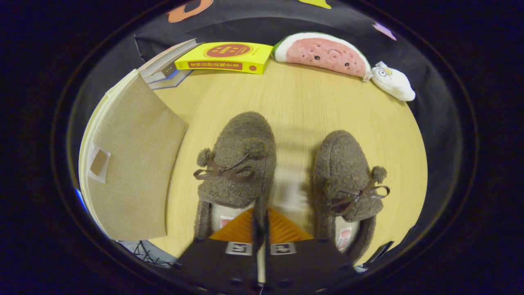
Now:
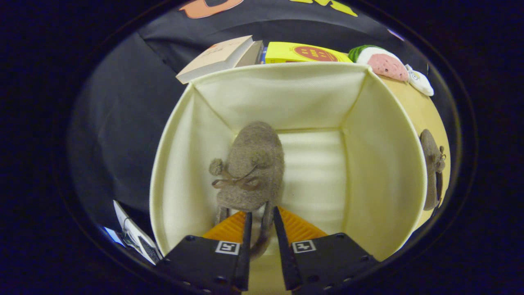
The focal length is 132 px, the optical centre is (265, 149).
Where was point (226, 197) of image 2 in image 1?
moved
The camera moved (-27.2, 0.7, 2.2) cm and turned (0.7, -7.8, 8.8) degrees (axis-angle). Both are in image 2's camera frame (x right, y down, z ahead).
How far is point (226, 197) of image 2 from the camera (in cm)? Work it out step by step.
Match in image 1: it moved, so can't triangulate
Estimated depth ≈ 12.8 cm
